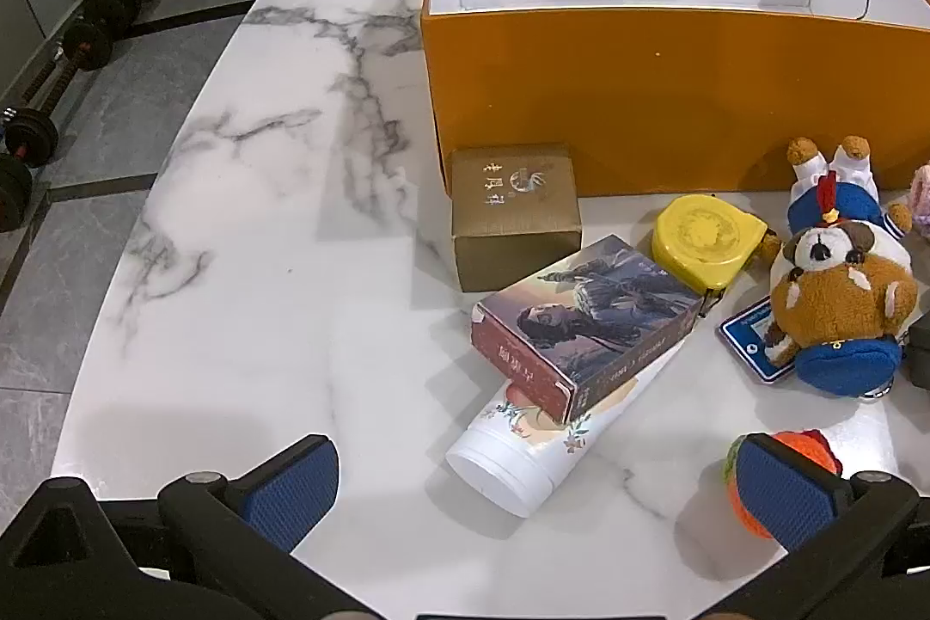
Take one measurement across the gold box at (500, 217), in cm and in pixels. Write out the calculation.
Actual size ≈ 5.9 cm
Endpoints: (450, 223), (579, 210)
Apparent size = √((579 − 450)² + (223 − 210)²) = 130 px
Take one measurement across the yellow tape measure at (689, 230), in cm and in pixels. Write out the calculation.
Actual size ≈ 5.0 cm
Endpoints: (660, 211), (745, 266)
Apparent size = √((745 − 660)² + (266 − 211)²) = 101 px
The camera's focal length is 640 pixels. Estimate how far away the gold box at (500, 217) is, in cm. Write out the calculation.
Distance from the camera = focal length × actual size / apparent size = 640 × 5.9 / 130 = 29.0 cm
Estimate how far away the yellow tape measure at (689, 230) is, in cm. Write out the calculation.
Distance from the camera = focal length × actual size / apparent size = 640 × 5.0 / 101 = 31.7 cm
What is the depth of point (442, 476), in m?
0.262
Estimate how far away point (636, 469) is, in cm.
26.3
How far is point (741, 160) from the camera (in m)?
0.331
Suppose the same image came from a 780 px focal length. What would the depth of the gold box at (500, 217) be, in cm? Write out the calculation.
Distance from the camera = focal length × actual size / apparent size = 780 × 5.9 / 130 = 35.4 cm
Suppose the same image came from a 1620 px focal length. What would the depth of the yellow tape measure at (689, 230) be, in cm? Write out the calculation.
Distance from the camera = focal length × actual size / apparent size = 1620 × 5.0 / 101 = 80.2 cm
